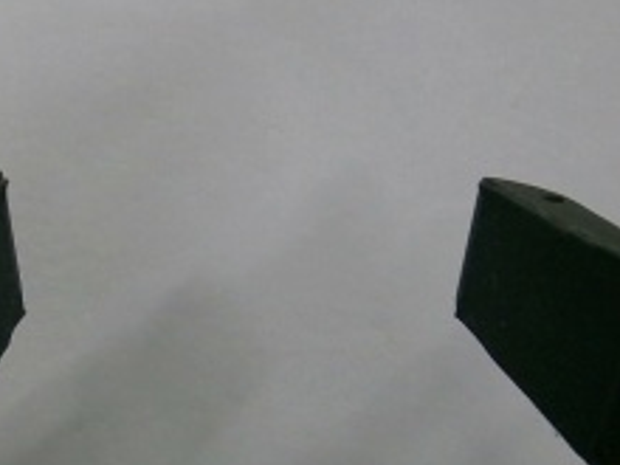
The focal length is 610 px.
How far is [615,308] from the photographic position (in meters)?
0.082

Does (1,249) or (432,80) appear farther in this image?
(432,80)

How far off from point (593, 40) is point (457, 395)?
11.4 centimetres

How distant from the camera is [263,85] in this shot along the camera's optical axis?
16.7cm

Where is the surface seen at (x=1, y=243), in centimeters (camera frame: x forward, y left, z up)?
(9.0, 4.9, -0.2)

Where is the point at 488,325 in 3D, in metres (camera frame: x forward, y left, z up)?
(0.107, -0.029, -0.016)

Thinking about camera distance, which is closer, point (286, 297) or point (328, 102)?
point (286, 297)

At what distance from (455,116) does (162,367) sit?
0.101 m

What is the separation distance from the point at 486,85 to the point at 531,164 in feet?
0.084

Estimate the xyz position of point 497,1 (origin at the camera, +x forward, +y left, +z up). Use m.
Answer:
(0.192, -0.053, 0.066)

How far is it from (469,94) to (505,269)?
0.086 meters

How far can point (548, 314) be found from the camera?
9.3cm

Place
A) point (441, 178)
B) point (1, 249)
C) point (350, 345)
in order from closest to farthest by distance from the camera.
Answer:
point (1, 249)
point (350, 345)
point (441, 178)

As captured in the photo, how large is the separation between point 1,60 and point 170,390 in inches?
3.98

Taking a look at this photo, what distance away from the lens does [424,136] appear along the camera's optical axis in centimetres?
16.7

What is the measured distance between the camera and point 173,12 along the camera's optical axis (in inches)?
6.80

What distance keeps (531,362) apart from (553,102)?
0.338 ft

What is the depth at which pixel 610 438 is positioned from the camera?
0.084 metres

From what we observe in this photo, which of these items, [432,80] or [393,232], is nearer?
[393,232]

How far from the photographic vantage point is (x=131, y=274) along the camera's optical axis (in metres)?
0.137

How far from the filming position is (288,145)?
160mm

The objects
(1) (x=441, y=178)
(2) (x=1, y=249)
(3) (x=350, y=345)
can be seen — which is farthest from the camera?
(1) (x=441, y=178)

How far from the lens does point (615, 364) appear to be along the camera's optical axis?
82 millimetres
